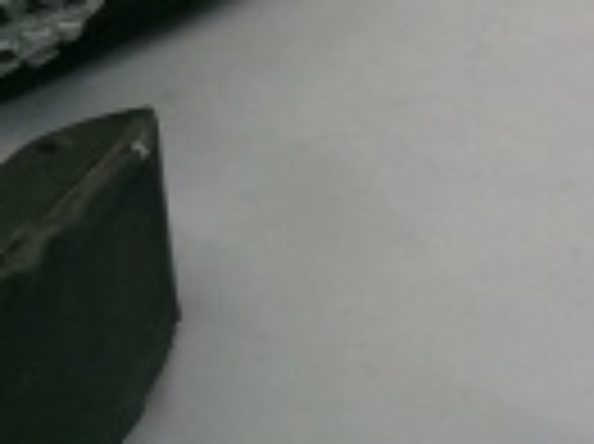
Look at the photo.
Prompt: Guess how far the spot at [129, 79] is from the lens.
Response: around 12.6 centimeters

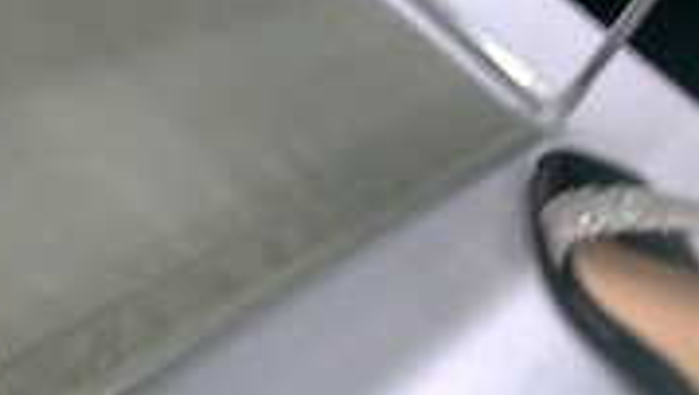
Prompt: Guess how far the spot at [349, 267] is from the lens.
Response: around 33.2 centimeters

